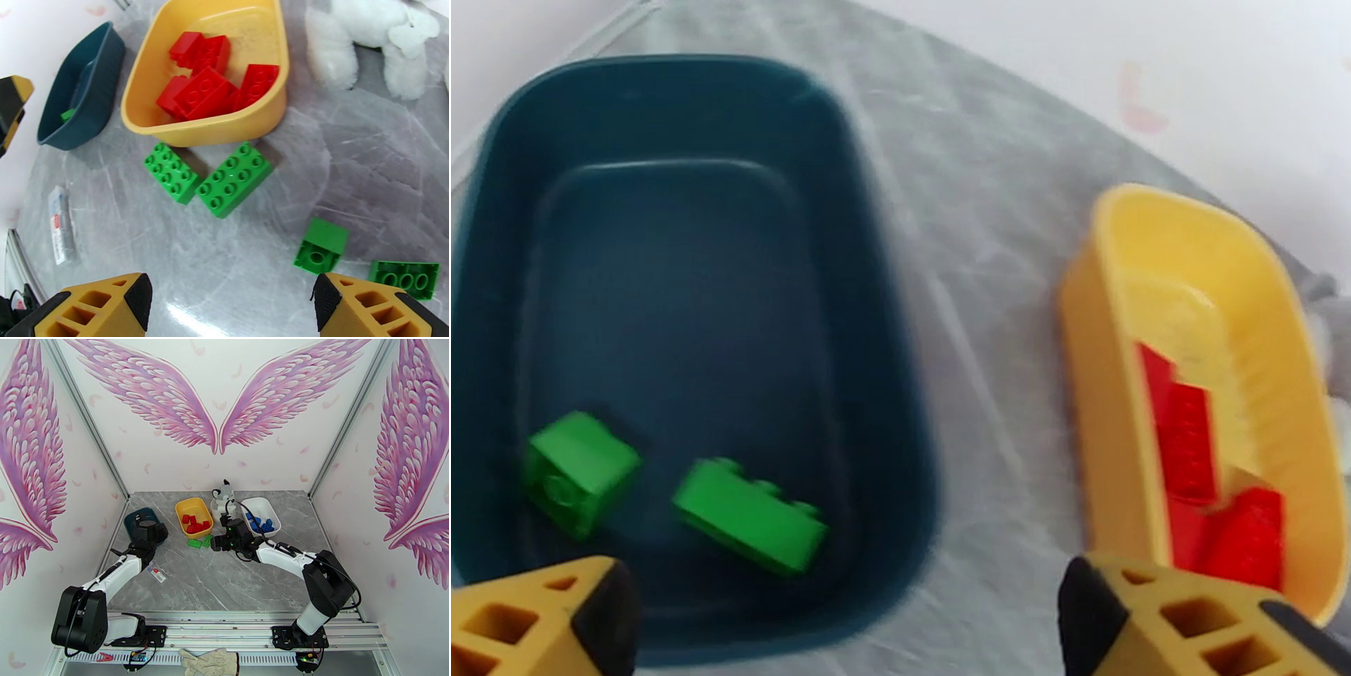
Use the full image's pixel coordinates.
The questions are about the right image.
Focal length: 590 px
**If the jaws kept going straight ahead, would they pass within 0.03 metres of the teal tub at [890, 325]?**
yep

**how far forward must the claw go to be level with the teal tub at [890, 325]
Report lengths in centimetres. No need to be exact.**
12 centimetres from the fingertips.

